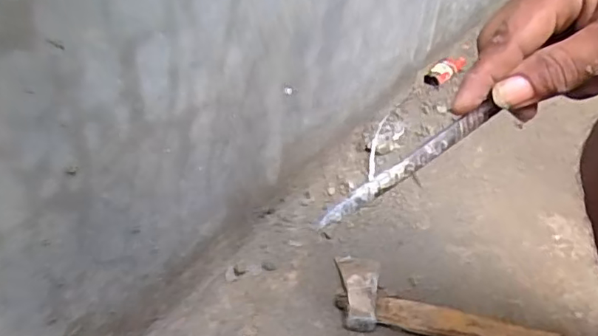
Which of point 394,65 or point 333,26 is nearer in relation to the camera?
point 333,26

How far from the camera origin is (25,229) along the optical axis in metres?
0.372

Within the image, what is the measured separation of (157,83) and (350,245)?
1.274ft

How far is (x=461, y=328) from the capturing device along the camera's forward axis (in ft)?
2.073

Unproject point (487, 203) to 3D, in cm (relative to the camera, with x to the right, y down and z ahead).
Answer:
(27.8, 5.3, 81.5)

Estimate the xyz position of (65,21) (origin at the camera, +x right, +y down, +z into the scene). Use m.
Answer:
(-0.139, -0.087, 0.324)

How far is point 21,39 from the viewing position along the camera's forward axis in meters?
0.305

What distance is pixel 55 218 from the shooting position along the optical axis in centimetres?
39.0

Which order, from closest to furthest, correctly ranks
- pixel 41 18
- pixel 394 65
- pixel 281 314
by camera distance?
pixel 41 18, pixel 281 314, pixel 394 65

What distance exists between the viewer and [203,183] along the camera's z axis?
54.2cm

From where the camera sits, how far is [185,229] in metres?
0.555

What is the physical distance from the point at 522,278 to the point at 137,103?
1.840ft

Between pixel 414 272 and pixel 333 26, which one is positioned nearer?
pixel 333 26

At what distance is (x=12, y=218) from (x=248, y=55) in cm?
24.7

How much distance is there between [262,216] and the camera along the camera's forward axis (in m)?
0.707

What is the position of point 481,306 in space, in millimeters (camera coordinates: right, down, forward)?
(228, 173, 682)

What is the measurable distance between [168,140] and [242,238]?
24.9 cm

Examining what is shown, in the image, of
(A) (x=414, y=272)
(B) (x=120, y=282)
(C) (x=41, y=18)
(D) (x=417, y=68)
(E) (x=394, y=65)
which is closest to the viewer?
(C) (x=41, y=18)

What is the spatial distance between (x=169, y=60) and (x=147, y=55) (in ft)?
0.073

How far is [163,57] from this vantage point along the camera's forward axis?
0.408m

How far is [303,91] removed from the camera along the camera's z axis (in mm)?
640

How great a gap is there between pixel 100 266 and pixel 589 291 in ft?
2.037

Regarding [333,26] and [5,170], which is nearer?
[5,170]
